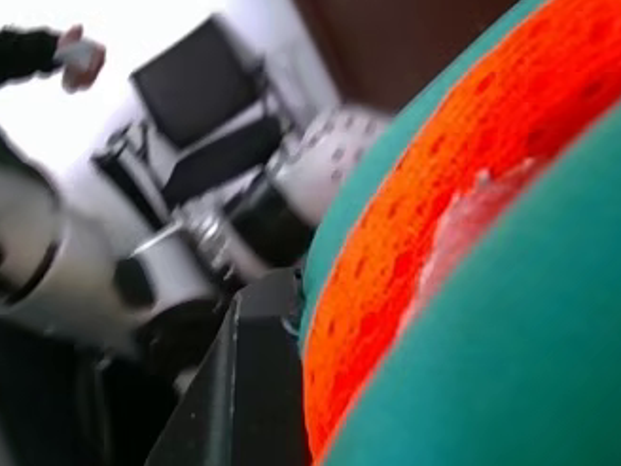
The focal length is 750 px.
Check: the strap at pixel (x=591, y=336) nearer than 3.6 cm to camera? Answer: No
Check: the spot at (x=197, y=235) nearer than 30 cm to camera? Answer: No
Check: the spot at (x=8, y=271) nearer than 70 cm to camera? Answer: Yes
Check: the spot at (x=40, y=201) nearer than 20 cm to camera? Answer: No
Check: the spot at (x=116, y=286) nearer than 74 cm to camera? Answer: Yes
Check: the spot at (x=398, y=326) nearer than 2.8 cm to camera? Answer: No
